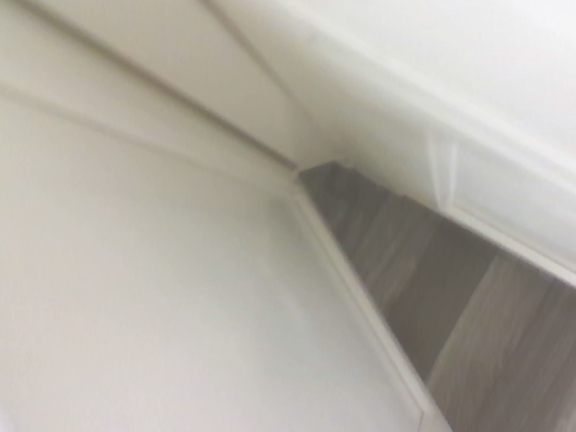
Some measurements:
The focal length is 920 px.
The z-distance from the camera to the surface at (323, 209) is 100 cm.
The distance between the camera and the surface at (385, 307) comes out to 98 cm.
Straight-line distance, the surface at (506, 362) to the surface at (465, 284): 9 cm.
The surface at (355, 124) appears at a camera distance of 56 cm.
